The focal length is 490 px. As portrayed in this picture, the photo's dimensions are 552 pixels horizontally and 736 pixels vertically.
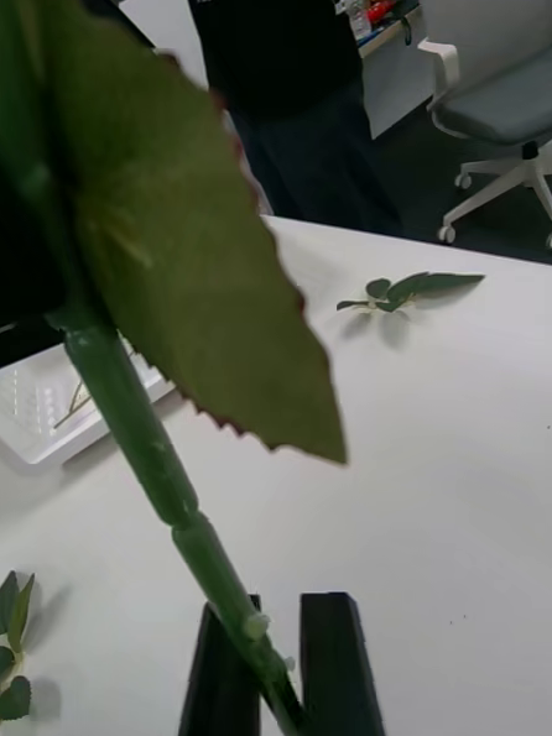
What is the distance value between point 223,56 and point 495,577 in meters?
1.030

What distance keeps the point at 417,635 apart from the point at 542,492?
0.128 m

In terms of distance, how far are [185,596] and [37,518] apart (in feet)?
0.757

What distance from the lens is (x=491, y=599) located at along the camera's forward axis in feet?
0.984

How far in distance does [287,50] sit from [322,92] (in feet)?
0.334

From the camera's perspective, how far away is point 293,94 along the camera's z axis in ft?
3.184

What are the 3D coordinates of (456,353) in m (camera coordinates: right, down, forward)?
(0.167, -0.014, 0.454)

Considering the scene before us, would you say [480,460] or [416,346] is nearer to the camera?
[480,460]

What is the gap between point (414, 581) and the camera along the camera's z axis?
1.066ft

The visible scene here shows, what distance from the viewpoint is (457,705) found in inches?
10.61

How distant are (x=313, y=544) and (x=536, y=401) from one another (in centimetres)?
20.9

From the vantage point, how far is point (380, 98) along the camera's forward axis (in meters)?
2.621

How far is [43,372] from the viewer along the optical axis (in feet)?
2.345

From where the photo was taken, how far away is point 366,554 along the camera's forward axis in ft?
1.153

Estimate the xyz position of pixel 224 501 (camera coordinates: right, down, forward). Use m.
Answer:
(-0.046, 0.120, 0.437)

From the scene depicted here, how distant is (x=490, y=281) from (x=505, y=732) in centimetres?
39.0

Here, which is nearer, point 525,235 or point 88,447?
point 88,447

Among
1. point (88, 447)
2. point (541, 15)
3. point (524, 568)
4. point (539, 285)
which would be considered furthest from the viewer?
point (541, 15)

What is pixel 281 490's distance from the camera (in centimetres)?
42.1

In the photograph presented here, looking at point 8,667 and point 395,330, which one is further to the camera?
point 395,330

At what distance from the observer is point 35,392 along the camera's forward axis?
2.193 feet

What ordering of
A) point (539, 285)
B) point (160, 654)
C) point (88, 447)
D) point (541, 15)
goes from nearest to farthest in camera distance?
1. point (160, 654)
2. point (539, 285)
3. point (88, 447)
4. point (541, 15)

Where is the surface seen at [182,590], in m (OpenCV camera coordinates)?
(-0.075, 0.180, 0.390)
